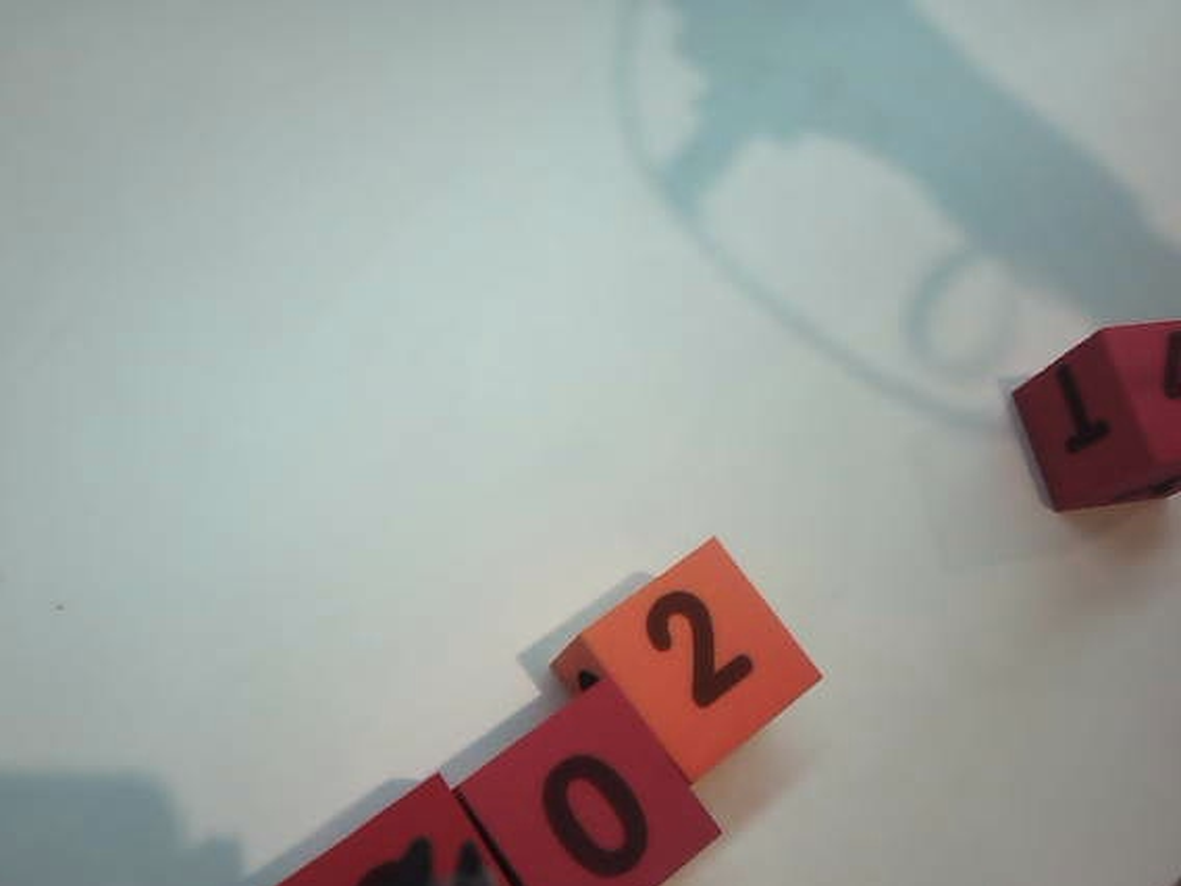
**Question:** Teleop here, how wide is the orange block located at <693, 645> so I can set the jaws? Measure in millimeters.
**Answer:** Maybe 49 millimeters.

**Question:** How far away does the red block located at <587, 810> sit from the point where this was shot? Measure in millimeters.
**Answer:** It's 243 millimeters away.

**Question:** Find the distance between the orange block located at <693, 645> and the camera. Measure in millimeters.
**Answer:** It's 263 millimeters away.

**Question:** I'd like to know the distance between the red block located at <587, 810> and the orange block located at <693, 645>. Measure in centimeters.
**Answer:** About 5.3 centimeters, straight-line.

